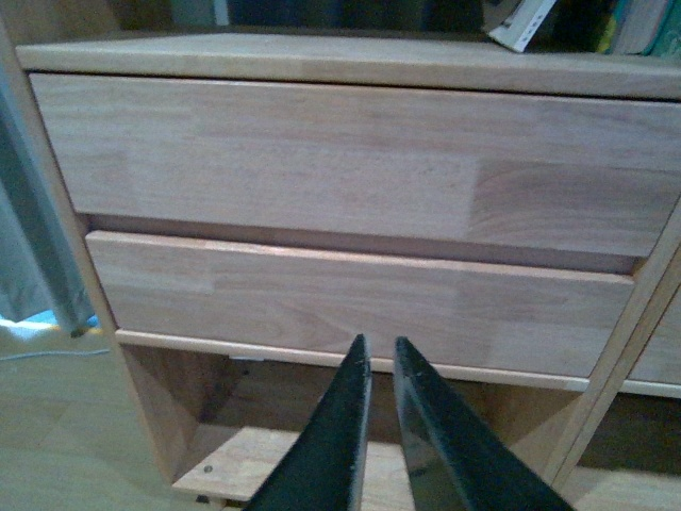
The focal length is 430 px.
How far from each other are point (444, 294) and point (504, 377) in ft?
0.442

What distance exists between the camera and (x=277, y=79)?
1.127 ft

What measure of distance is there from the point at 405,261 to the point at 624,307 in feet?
0.712

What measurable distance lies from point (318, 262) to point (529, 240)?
0.197 meters

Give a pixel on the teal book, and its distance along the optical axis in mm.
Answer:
[638, 21], 371 mm

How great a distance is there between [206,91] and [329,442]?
1.133 feet

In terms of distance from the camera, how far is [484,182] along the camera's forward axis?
35.8cm

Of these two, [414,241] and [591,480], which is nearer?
[414,241]

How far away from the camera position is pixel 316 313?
1.508ft

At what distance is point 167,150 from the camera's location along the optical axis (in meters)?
0.381

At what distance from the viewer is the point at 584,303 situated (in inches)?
16.24

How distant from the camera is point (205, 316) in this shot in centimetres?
48.4

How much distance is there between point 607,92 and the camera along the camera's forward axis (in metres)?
0.312

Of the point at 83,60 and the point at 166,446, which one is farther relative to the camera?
the point at 166,446

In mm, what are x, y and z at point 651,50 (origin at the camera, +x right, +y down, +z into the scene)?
(281, -190, 380)

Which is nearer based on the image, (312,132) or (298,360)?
(312,132)

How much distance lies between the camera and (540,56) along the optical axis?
14.10 inches

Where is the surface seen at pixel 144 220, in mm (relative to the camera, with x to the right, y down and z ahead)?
(-202, -42, 437)
